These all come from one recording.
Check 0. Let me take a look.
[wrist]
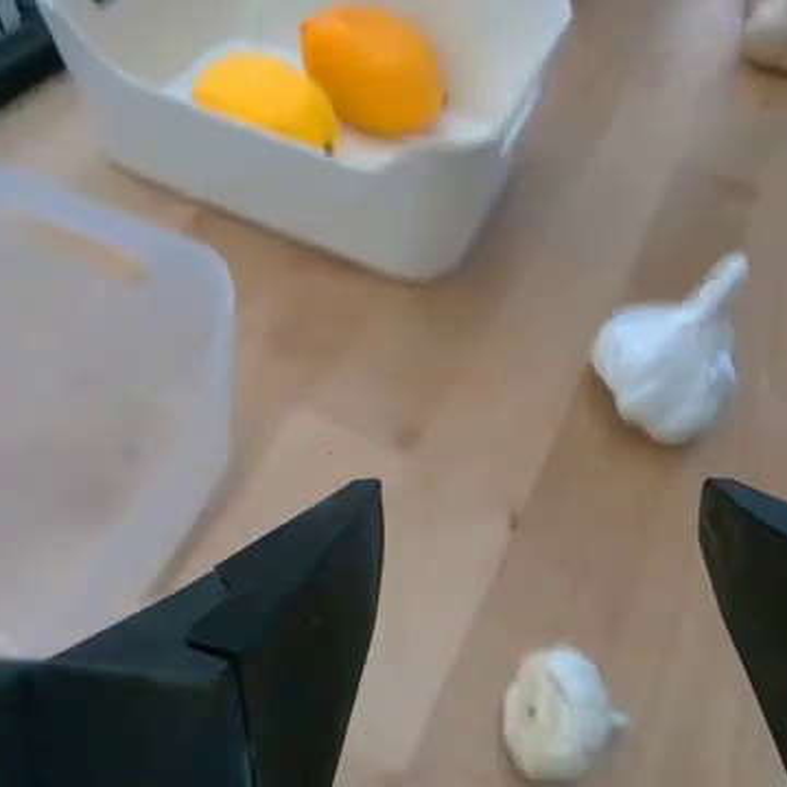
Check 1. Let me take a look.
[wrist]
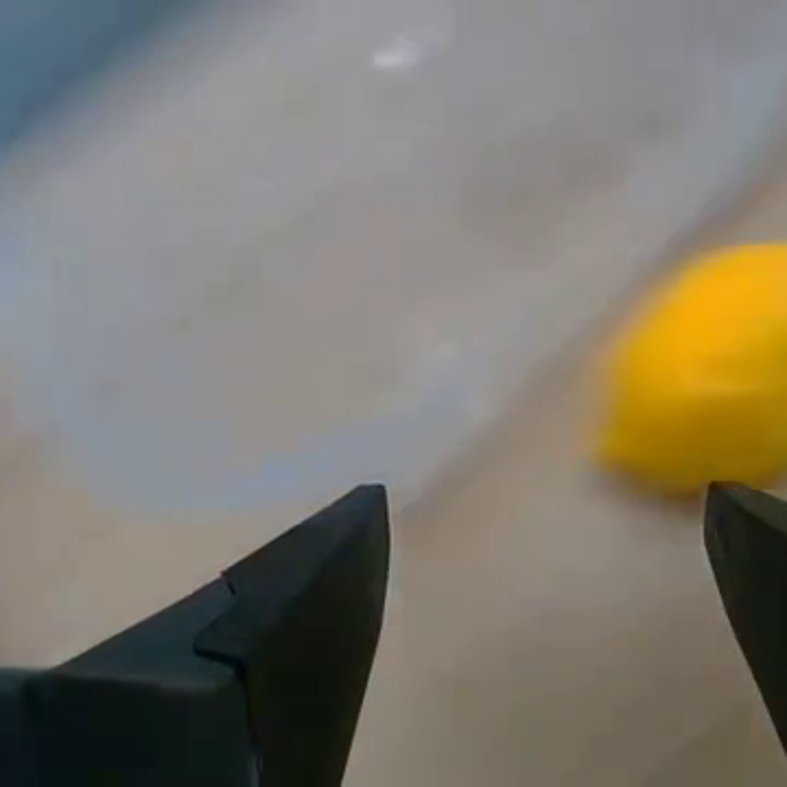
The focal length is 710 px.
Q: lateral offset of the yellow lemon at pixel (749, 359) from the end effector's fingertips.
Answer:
Right: 0.045 m.
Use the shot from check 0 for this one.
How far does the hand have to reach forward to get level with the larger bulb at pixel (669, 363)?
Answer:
0.158 m.
